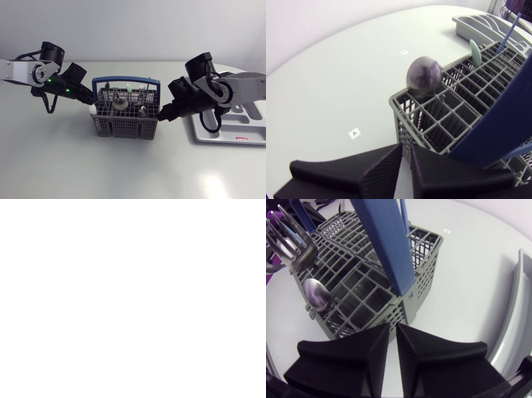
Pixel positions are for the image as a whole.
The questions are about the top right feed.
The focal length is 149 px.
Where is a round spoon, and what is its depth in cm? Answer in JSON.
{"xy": [424, 72], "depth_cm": 12.3}
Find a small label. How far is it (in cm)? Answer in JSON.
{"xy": [354, 133], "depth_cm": 22.5}
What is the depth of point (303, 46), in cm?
35.4
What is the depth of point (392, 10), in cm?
53.3
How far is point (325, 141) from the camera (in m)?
0.210
